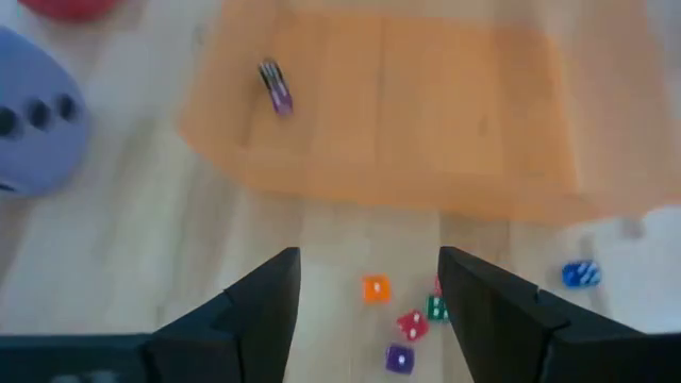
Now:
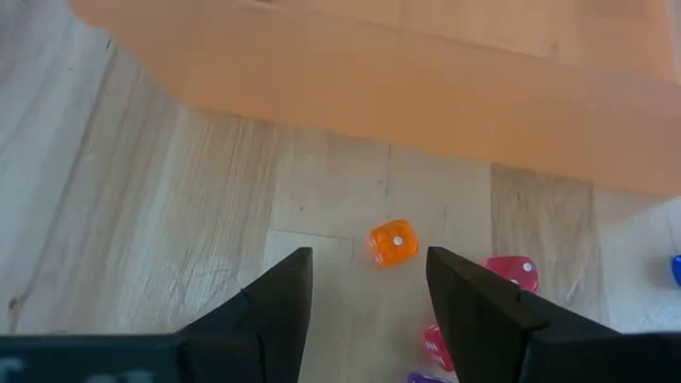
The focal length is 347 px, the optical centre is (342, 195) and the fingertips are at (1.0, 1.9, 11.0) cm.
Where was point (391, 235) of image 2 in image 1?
[373, 282]
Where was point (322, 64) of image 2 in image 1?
[328, 175]
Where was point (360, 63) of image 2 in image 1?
[347, 175]
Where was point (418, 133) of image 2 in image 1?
[388, 198]
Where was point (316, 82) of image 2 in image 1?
[325, 181]
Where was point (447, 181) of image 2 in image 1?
[409, 226]
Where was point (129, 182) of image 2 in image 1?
[215, 236]
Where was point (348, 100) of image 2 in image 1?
[343, 186]
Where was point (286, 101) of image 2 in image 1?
[308, 186]
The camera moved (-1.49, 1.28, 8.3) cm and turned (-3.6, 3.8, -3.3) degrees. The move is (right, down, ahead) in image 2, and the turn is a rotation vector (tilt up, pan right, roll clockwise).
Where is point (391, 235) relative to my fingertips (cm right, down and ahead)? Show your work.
Same point in image 1: (373, 282)
Lens distortion: small
Corrected for the turn = (373, 282) rotated by (3.6, -3.8, 3.3) degrees = (345, 260)
Shift in x = 345 - 391 = -46 px
Pixels from centre = 345 - 342 = 3 px
Depth = (focal length × move right - pixels from centre × move ahead) / shift = (347 × (-1.49) - 3 × 8.3) / (-46) = (-517.03 - 24.9) / (-46) = -541.93 / (-46) = 11.8 cm
Right of the camera = (x - centre x) × depth / focal length = (391 - 342) × 11.8 / 347 = 1.7 cm
Down from the camera = (y - centre y) × depth / focal length = (235 - 195) × 11.8 / 347 = 1.4 cm
From the fingertips = (right, down, depth) - fingertips = (1.7, 1.4, 11.8) - (1.0, 1.9, 11.0) = (0.7, -0.5, 0.8) cm
Between the fingers? maybe
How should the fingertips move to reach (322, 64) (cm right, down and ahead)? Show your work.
Same point in image 1: (328, 175)
Lens distortion: small
Corrected for the turn = (328, 175) rotated by (3.6, -3.8, 3.3) degrees = (307, 151)
Shift in y = 151 - 64 = 87 px
Pixels from centre = 151 - 195 = -44 px
Depth = (focal length × move down - pixels from centre × move ahead) / shift = (347 × 1.28 - (-44) × 8.3) / 87 = (444.16 - (-365.2)) / 87 = 809.36 / 87 = 9.3 cm
Right of the camera = (x - centre x) × depth / focal length = (322 - 342) × 9.3 / 347 = -0.5 cm
Down from the camera = (y - centre y) × depth / focal length = (64 - 195) × 9.3 / 347 = -3.5 cm
From the fingertips = (right, down, depth) - fingertips = (-0.5, -3.5, 9.3) - (1.0, 1.9, 11.0) = (-1.5, -5.4, -1.7) cm
Between the fingers? no
